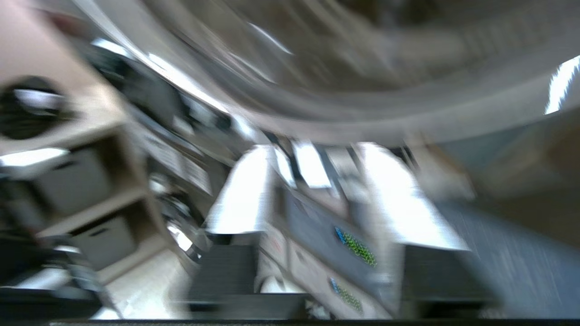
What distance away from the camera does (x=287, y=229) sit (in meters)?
0.552

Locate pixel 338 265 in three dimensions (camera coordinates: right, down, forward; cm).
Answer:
(7.6, 16.8, 47.9)

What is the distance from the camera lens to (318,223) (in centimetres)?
46.4

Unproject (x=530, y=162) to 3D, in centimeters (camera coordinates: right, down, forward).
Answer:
(18.5, 0.0, 22.6)

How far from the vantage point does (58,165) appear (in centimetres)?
120.8

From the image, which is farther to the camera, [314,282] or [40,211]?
[40,211]

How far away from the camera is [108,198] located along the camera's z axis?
1.455 m

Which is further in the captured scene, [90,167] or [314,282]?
[90,167]

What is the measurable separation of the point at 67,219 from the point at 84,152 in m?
0.355

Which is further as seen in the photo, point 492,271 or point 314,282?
point 314,282

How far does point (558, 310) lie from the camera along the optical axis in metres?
0.264

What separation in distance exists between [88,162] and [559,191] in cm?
152.3

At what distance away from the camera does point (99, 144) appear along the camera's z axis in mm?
1330

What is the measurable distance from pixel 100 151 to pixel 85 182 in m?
0.148

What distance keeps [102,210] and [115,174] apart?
0.705 feet

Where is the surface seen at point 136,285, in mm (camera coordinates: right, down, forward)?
(-866, 685, 1633)

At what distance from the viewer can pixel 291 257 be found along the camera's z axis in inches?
23.36

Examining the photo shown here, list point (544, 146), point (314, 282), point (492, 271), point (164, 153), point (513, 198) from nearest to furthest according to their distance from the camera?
point (544, 146) → point (513, 198) → point (492, 271) → point (314, 282) → point (164, 153)

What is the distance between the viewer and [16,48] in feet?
4.107

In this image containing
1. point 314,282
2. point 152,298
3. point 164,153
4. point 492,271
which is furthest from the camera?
point 152,298

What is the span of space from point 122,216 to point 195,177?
101.3 centimetres

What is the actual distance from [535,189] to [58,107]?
56.06 inches

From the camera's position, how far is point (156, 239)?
1810mm
